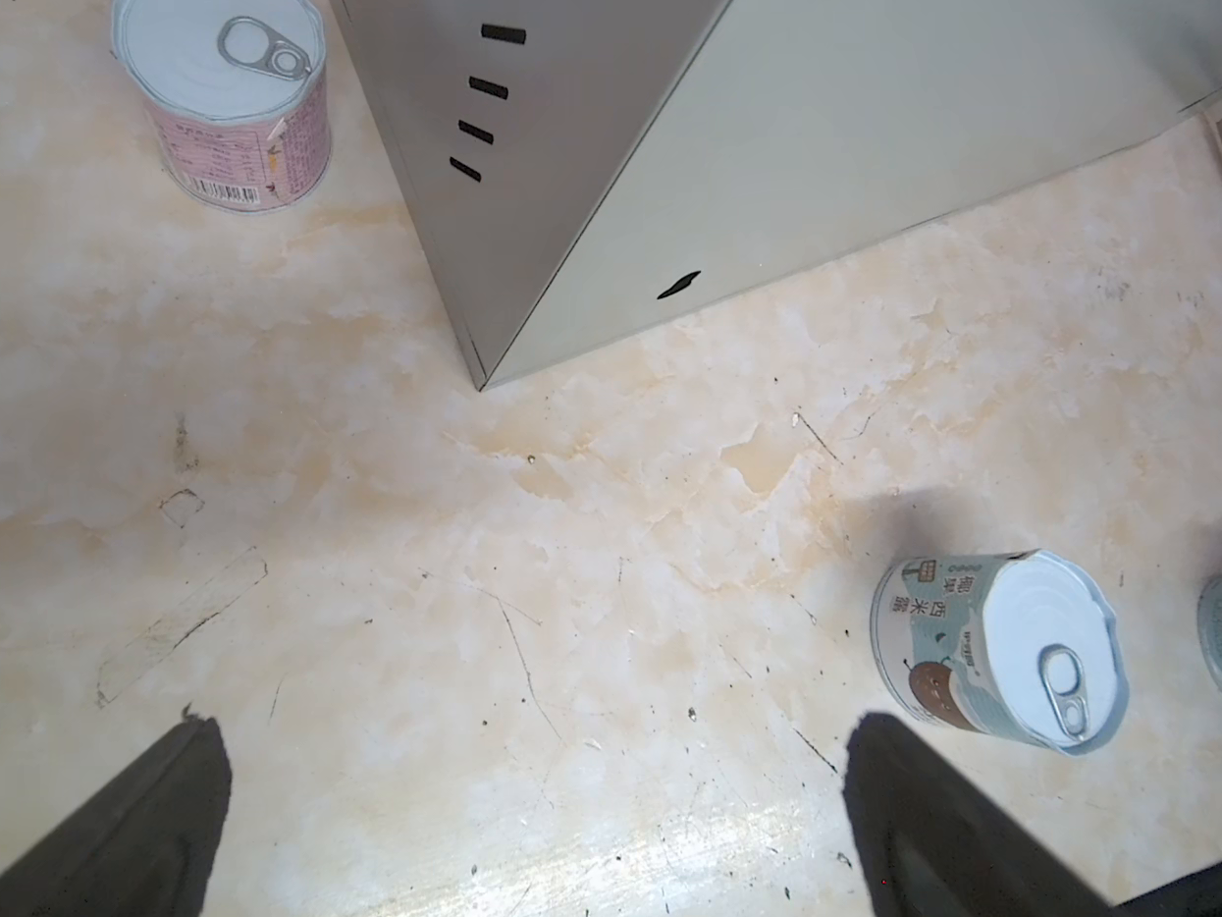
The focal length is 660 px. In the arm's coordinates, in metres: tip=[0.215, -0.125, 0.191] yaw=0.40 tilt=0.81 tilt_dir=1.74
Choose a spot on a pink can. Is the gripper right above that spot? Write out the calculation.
Pink can: at (221, 46)
Spot straight below the gripper: (417, 671)
Offset right in the picture ≈ -0.087 m
Offset up in the picture ≈ 0.210 m
Picture right, in the arm's axes = (cos(yaw), sin(yaw)) = (cos(0.40), sin(0.40)) = (0.921, 0.389)
Picture up, in the arm's axes = (-sin(yaw), cos(yaw)) = (-0.389, 0.921)
Move = offset right · picture right + offset up · picture up = -0.087 · (0.921, 0.389) + 0.210 · (-0.389, 0.921) = (-0.162, 0.160) m
Target = tip + move = (0.215, -0.125) + (-0.162, 0.160) = (0.053, 0.035) m
Length of the move = √((-0.162)² + 0.160²) = 0.228 m
Lined up (within 0.02 m)? 0.228 ≥ 0.02, so no
